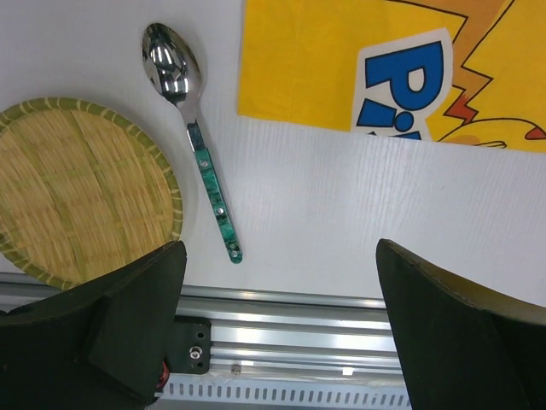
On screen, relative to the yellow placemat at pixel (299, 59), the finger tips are lower.
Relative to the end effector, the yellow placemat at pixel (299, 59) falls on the right.
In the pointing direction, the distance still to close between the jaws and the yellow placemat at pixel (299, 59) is 0.18 m.
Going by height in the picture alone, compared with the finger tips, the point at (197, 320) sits lower.
